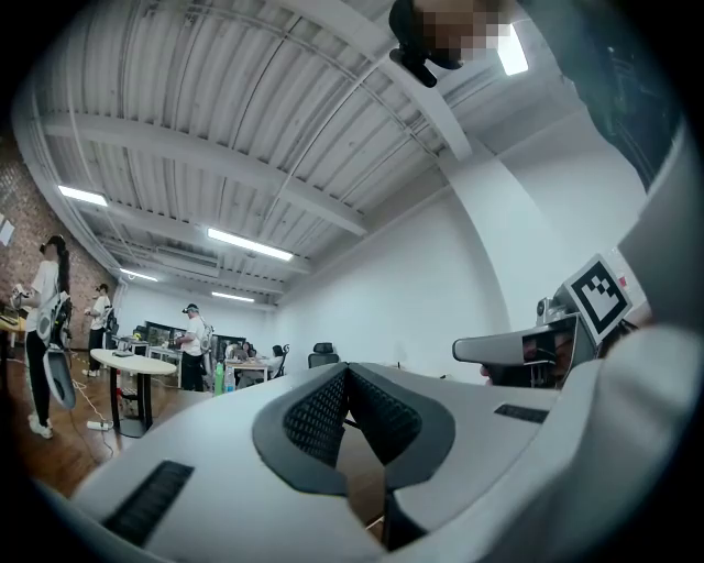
Depth estimate for point (366, 161), please. Use a full sentence.
Looking through the camera, point (366, 161) is about 5.7 feet away.

Tell me how far into the scene point (310, 254) sits, measured from the camera. Use a full sentence.
Measured from the camera, point (310, 254) is 12.0 feet away.

Which object, point (443, 213) or point (473, 317), has more distance to the camera? Use a full sentence.
Between point (473, 317) and point (443, 213), the one that lies farther from the camera is point (443, 213).

When you look at this photo, can you tell me which of the two, point (381, 297) or point (338, 283), is positioned farther away from the camera that took it? Use a full sentence.
Comparing how far point (381, 297) and point (338, 283) are from the camera, the farther is point (338, 283).

Tell me if point (438, 250) is beyond 4.4 feet from the camera. (yes/no)
Yes

